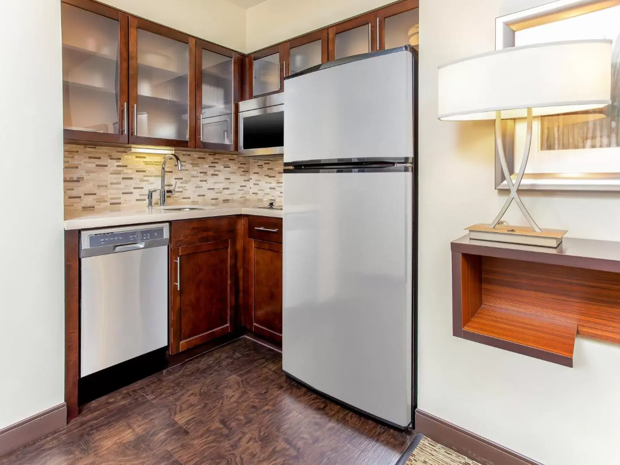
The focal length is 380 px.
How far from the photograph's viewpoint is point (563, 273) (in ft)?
4.41

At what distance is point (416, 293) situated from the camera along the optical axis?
1.72 m

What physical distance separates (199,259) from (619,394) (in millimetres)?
2092

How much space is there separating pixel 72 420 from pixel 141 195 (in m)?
1.50

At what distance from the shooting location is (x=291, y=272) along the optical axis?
82.5 inches

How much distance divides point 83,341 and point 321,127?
160 centimetres

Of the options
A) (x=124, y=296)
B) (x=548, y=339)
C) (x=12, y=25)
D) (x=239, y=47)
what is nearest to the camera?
(x=548, y=339)

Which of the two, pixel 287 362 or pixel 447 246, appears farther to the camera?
pixel 287 362

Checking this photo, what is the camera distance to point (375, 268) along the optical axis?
5.70ft

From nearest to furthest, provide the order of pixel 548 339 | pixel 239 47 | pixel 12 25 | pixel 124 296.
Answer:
pixel 548 339
pixel 12 25
pixel 124 296
pixel 239 47

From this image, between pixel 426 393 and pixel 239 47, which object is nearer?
pixel 426 393

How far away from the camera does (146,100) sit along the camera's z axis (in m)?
2.38

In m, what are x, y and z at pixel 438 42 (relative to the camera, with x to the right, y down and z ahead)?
(0.53, -0.79, 1.58)

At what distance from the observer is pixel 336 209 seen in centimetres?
185

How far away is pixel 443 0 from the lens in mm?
1559

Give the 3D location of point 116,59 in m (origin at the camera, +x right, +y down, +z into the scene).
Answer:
(-1.16, -1.03, 2.21)

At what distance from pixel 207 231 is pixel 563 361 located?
6.43 feet

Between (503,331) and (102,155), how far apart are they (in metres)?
2.51

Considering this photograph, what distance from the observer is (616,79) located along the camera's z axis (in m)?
1.20

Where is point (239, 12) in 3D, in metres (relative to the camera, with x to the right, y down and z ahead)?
(-0.57, -1.79, 3.04)

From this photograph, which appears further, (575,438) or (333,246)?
(333,246)

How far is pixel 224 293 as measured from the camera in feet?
8.47

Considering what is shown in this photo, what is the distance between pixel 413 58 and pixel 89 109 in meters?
1.77
